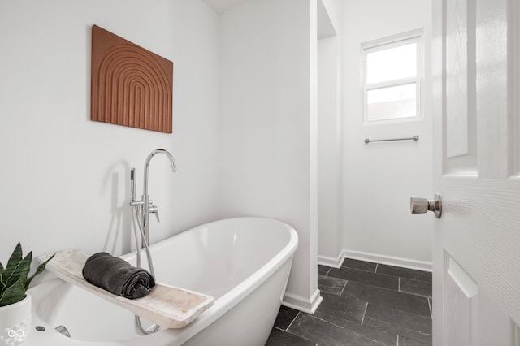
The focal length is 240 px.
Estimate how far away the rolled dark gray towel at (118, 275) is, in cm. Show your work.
Opposite edges: (85, 261), (151, 290)
True size ~ 24.8 cm
Size in pixels = sqrt((151 - 85)**2 + (290 - 261)**2) = 72 px
Distance from the camera = focal length * true size / size in pixels = 240 * 24.8 / 72 = 82.7 cm
